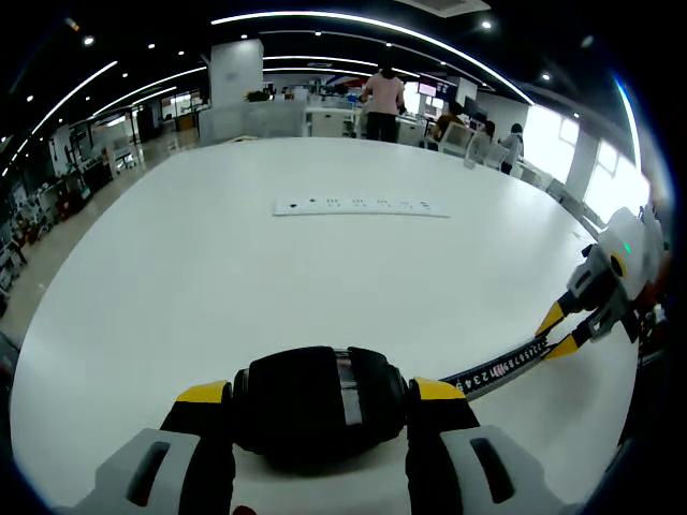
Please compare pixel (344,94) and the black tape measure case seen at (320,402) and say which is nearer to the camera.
The black tape measure case seen at (320,402).

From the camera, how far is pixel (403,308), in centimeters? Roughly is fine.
21 centimeters.

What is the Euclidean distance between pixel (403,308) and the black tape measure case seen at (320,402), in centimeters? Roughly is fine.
16 centimeters.

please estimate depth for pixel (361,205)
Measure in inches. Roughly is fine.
14 inches.

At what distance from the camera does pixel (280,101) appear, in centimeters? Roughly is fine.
77 centimeters.

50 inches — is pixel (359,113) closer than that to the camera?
No.

